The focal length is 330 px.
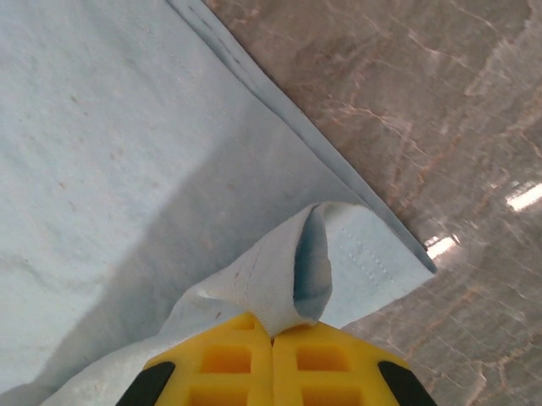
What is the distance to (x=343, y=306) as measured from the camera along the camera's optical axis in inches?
6.31

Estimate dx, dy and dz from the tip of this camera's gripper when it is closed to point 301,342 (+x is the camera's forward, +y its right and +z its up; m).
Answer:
(-0.022, 0.006, 0.005)

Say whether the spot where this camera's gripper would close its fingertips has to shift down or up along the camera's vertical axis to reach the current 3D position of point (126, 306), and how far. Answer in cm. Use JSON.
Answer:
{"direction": "down", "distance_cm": 2.7}

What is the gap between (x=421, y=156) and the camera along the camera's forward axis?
131 millimetres

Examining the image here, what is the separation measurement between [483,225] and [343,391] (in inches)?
4.36

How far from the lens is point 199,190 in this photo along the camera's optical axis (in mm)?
155

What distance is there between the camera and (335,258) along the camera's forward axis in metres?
0.150

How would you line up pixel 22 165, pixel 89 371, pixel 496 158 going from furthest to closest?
pixel 89 371
pixel 22 165
pixel 496 158

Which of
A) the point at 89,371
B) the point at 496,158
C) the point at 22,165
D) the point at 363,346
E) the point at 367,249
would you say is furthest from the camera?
the point at 89,371

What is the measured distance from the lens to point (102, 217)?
0.171 meters

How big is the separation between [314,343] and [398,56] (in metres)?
0.104

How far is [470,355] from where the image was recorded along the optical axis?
0.527ft

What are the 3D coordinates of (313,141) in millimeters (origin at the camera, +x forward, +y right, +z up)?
(137, 16, 24)

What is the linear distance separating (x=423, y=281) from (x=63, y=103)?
18.5 cm

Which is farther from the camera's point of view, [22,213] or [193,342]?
[22,213]

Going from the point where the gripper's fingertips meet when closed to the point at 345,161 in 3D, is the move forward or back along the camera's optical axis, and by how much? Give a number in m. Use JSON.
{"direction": "forward", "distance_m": 0.044}

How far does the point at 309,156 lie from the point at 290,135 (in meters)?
0.012

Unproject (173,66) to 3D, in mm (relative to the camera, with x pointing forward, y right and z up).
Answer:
(136, -42, 55)

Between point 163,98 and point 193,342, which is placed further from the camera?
point 163,98

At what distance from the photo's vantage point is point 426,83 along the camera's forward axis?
0.121 metres

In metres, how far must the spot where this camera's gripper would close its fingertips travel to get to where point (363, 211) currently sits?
0.068

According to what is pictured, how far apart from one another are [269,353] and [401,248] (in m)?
0.097

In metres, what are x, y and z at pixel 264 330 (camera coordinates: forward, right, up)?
(0.077, -0.002, -0.030)

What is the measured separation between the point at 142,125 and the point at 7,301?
16.1cm

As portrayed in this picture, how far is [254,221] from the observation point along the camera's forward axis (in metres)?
0.155

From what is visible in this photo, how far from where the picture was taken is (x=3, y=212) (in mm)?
183
